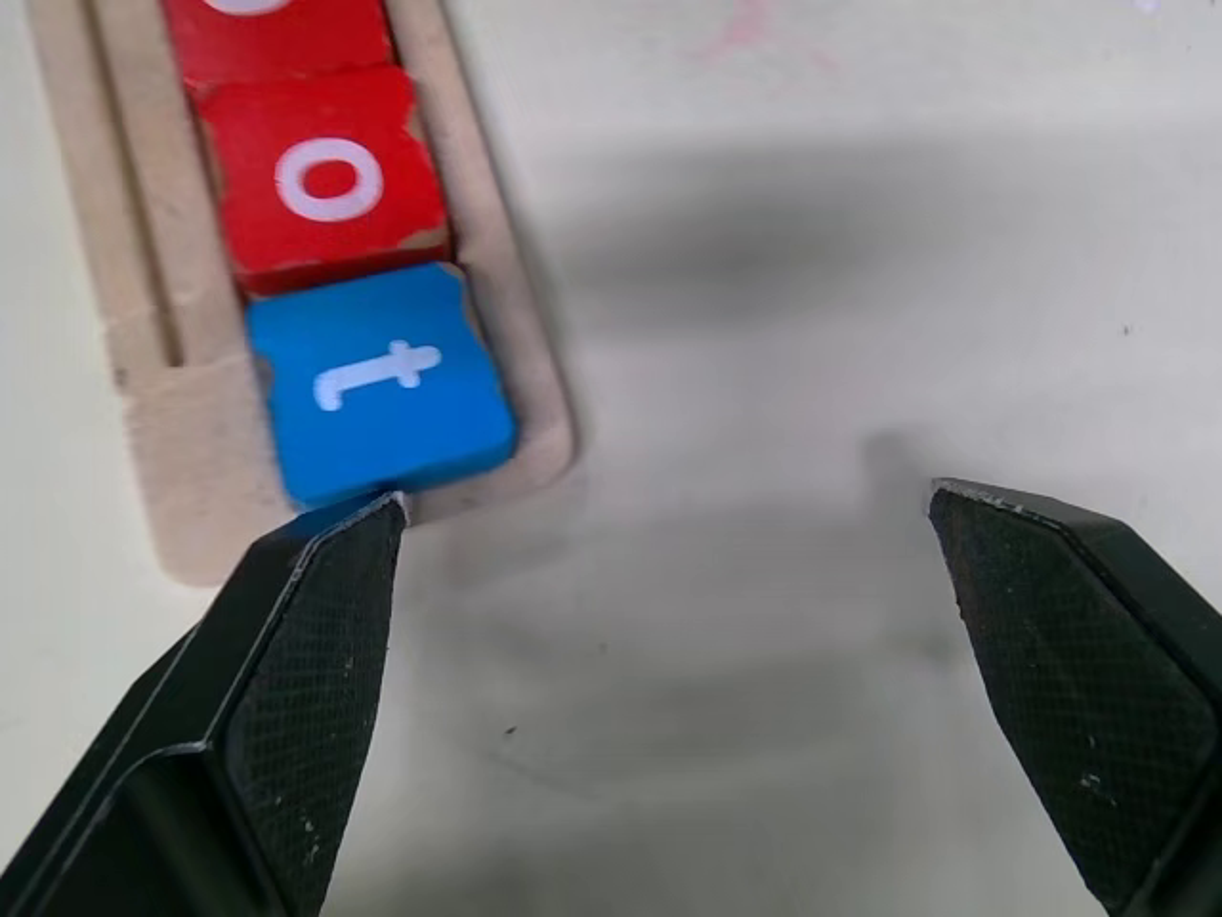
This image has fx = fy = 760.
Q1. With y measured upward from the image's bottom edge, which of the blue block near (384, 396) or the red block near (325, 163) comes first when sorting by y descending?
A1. The red block

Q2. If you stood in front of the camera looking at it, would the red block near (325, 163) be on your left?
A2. No

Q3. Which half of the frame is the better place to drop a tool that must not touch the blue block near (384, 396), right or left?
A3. Right

